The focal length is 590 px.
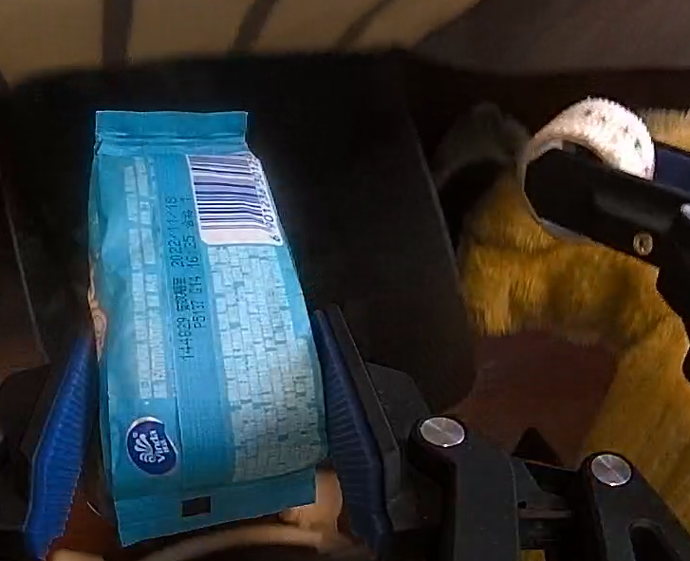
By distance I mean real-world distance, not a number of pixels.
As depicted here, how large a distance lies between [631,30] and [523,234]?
15.0 cm

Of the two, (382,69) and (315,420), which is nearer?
(315,420)

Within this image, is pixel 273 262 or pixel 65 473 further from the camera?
pixel 273 262

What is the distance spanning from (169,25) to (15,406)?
0.148 m

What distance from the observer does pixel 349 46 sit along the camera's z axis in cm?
24.4

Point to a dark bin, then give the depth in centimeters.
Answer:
(409,228), 28.5 centimeters

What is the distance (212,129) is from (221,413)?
0.071 m

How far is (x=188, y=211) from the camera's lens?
0.365 ft

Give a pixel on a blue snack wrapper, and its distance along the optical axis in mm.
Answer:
(203, 312), 101 mm

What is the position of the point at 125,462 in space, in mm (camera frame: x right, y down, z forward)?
(-33, 30, 85)

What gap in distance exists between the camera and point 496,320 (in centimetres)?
41.6

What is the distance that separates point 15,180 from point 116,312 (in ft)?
0.461

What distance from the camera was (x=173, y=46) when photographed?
196 mm

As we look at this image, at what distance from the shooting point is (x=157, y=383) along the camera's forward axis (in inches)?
3.59

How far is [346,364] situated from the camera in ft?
0.316

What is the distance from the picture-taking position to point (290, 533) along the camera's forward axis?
0.392 m

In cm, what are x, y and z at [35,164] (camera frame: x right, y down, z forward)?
(-11.9, -4.3, 20.1)

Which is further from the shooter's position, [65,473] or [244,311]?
[244,311]

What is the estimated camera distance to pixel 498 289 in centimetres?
40.2
